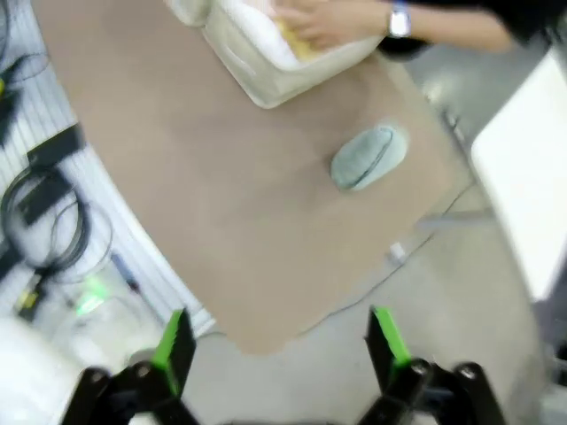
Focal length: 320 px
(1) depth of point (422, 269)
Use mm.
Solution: Estimated at 1744 mm.
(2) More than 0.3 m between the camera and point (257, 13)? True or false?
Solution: true
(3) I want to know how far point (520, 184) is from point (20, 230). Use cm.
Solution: Best guess: 131.9 cm.
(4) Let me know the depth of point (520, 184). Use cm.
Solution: 78.7 cm from the camera.
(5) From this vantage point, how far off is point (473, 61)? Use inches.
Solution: 80.5 in.
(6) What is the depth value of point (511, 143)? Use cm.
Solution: Its depth is about 79.0 cm.
